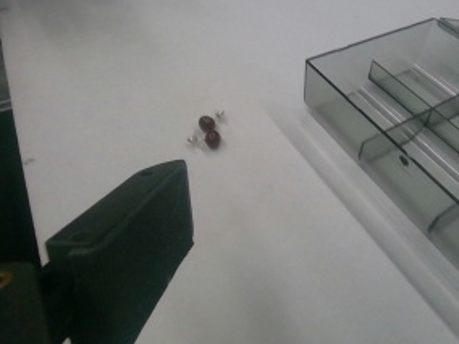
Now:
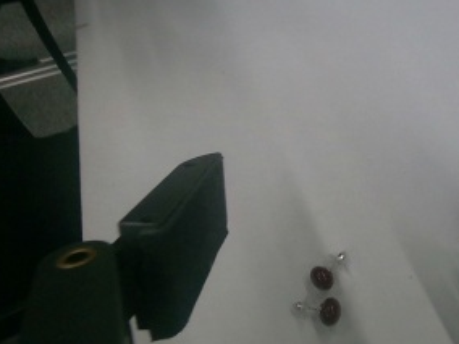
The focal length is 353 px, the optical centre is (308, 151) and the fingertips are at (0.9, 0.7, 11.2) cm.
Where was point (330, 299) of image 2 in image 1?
[212, 131]
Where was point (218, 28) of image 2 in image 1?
[126, 8]
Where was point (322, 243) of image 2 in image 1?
[207, 109]
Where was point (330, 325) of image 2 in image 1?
[214, 149]
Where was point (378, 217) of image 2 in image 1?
[247, 95]
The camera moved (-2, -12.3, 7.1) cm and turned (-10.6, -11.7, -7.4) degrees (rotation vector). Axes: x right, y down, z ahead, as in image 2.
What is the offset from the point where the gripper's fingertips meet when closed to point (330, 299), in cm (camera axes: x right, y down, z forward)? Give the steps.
Match in image 1: (212, 131)
Lens distortion: small
With the camera's turn undone = (212, 131) rotated by (10.6, 11.7, 7.4) degrees = (292, 58)
Parallax in y = 58 - 299 = -241 px
Pixels from centre = 58 - 151 = -93 px
Depth = (focal length · move down - pixels from centre · move ahead) / parallax = (353 · (-12.3) - (-93) · 7.1) / (-241) = (-4341.9 - (-660.3)) / (-241) = -3681.6 / (-241) = 15.3 cm
Right of the camera = (x - centre x) · depth / focal length = (330 - 308) · 15.3 / 353 = 1.0 cm
Down from the camera = (y - centre y) · depth / focal length = (299 - 151) · 15.3 / 353 = 6.4 cm
From the fingertips = (right, down, depth) - fingertips = (1.0, 6.4, 15.3) - (0.9, 0.7, 11.2) = (0.1, 5.7, 4.1) cm
Between the fingers? no
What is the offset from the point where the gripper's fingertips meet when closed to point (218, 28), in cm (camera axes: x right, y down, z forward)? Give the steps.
Match in image 1: (126, 8)
Lens distortion: small
With the camera's turn undone = (126, 8) rotated by (10.6, 11.7, 7.4) degrees = (220, -79)
Parallax in y = -79 - 28 = -107 px
Pixels from centre = -79 - 151 = -230 px
Depth = (focal length · move down - pixels from centre · move ahead) / parallax = (353 · (-12.3) - (-230) · 7.1) / (-107) = (-4341.9 - (-1633)) / (-107) = -2708.9 / (-107) = 25.3 cm
Right of the camera = (x - centre x) · depth / focal length = (218 - 308) · 25.3 / 353 = -6.5 cm
Down from the camera = (y - centre y) · depth / focal length = (28 - 151) · 25.3 / 353 = -8.8 cm
From the fingertips = (right, down, depth) - fingertips = (-6.5, -8.8, 25.3) - (0.9, 0.7, 11.2) = (-7.4, -9.5, 14.1) cm
Between the fingers? no
